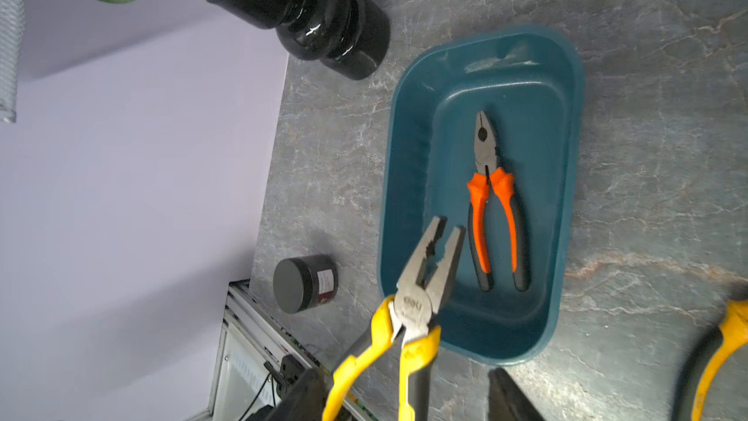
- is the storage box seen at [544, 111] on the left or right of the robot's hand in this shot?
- Right
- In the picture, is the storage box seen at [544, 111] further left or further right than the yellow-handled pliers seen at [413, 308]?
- Right
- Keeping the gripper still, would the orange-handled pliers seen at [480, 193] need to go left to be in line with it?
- Yes
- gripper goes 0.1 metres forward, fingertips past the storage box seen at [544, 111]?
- No
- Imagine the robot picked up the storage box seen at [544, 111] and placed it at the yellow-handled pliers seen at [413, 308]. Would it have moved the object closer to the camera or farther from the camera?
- Closer
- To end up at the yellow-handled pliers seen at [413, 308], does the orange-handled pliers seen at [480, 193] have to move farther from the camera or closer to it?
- Closer
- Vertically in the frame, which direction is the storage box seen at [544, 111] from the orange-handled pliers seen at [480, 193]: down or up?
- Up
